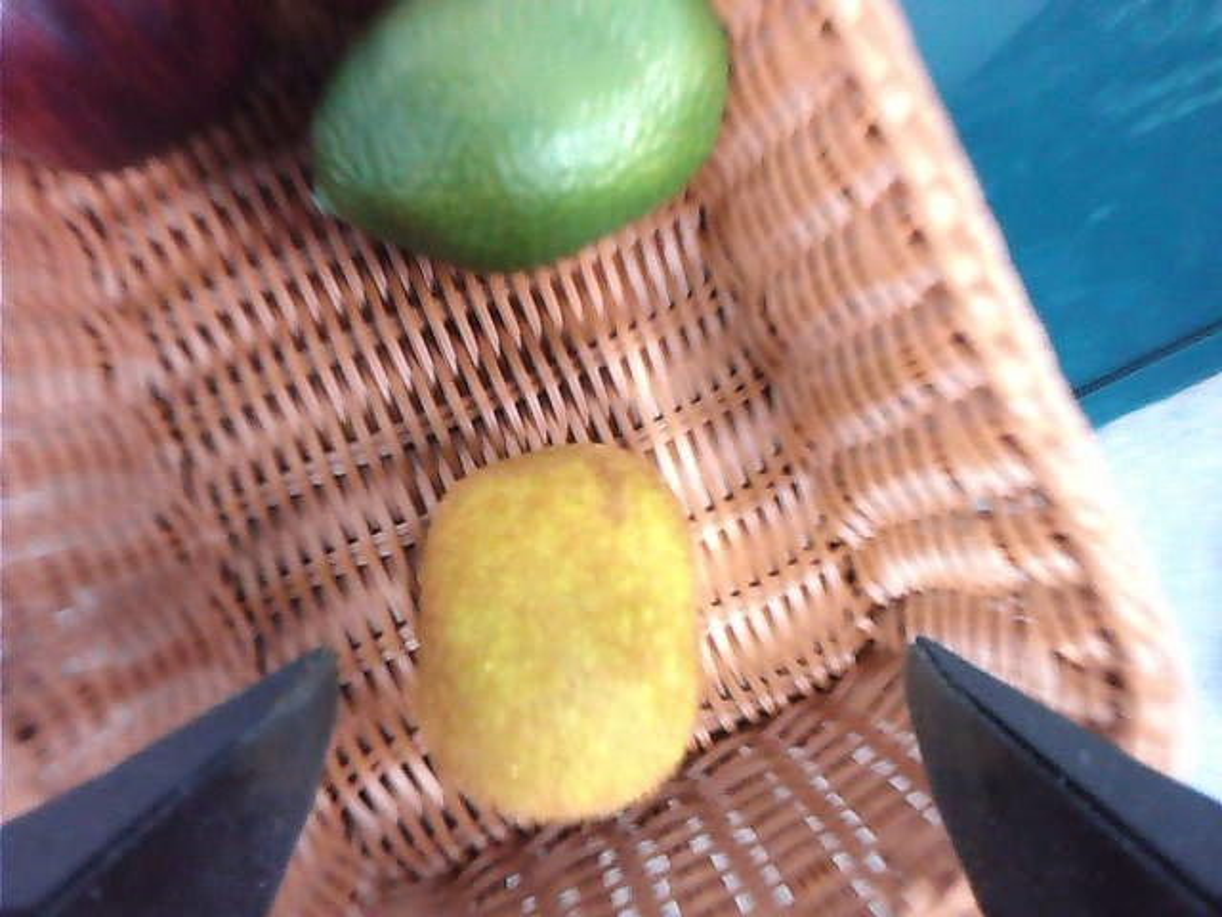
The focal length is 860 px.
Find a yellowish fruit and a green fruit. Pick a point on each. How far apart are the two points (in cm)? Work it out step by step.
Yellowish fruit: at (558, 627), depth ~ 15.0 cm
Green fruit: at (520, 125), depth ~ 15.3 cm
Offset in the image plane ~ 8.8 cm
Depth offset = 15.3 - 15.0 = 0.3 cm
Distance = sqrt(offset in the image plane**2 + depth offset**2) = sqrt(8.8**2 + 0.3**2) = 8.8 cm
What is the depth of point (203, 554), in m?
0.186
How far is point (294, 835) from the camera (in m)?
0.110
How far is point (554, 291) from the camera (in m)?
0.203
